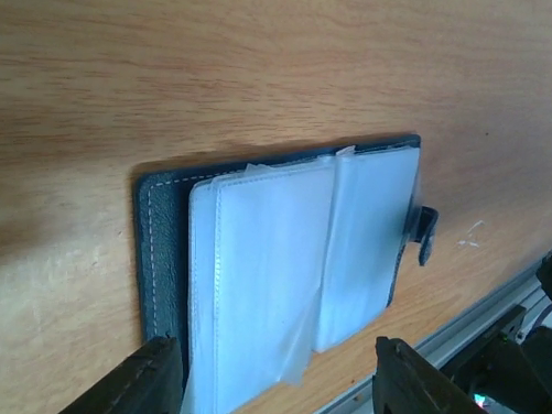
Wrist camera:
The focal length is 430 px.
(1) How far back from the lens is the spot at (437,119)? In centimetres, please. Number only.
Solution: 24.0
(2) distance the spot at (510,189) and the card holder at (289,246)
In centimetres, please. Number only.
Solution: 28.1
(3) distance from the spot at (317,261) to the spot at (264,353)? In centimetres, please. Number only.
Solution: 4.3
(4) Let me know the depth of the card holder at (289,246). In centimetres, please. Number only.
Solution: 16.5
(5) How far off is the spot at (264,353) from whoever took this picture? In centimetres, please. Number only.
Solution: 17.3
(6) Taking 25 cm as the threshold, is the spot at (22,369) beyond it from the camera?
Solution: No
